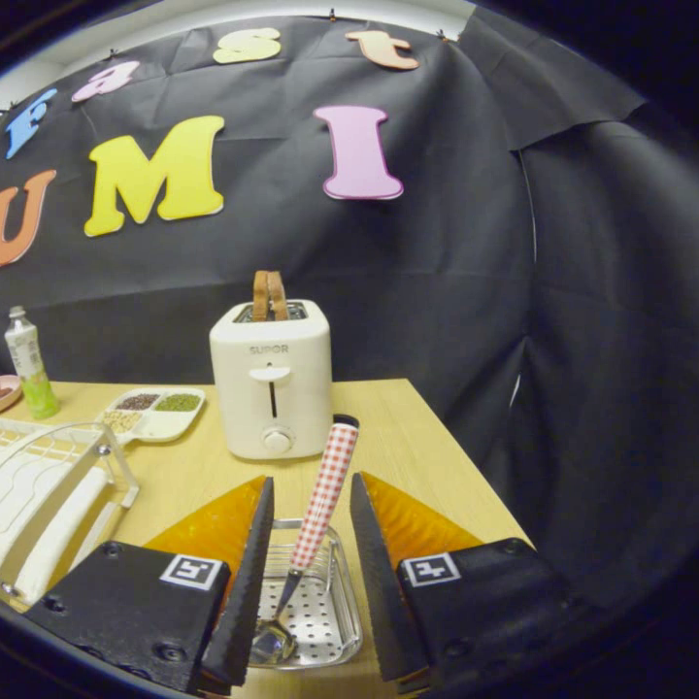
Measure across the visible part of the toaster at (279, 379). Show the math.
Physical span ≈ 11.8 cm
Edges: (214, 384), (331, 376)
Apparent span = √((331 − 214)² + (384 − 376)²) = 117 px
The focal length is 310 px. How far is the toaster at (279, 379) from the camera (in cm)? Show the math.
Distance = focal length × physical span / apparent span = 310 × 11.8 / 117 = 31.3 cm
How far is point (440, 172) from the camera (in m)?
0.548
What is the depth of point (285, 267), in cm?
59.7
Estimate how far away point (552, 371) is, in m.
0.572
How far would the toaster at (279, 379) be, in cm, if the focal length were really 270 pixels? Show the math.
Distance = focal length × physical span / apparent span = 270 × 11.8 / 117 = 27.2 cm
